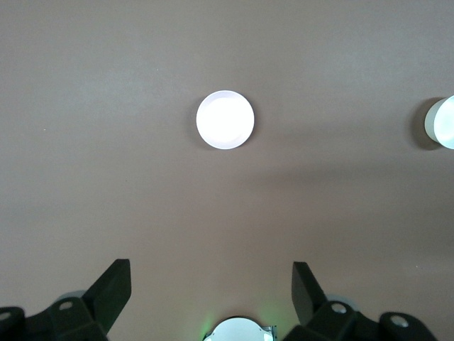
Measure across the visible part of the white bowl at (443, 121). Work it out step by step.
Actual size ~ 8.8 cm
Edges: (438, 101), (438, 143)
Size in the image = 143 - 101 = 42 px
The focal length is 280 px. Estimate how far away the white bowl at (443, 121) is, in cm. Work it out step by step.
Depth = focal length * actual size / size in the image = 280 * 8.8 / 42 = 58.7 cm
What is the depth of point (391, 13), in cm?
55.9
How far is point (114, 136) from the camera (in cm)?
60.2
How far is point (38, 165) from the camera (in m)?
0.612
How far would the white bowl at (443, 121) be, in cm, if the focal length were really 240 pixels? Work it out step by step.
Depth = focal length * actual size / size in the image = 240 * 8.8 / 42 = 50.3 cm
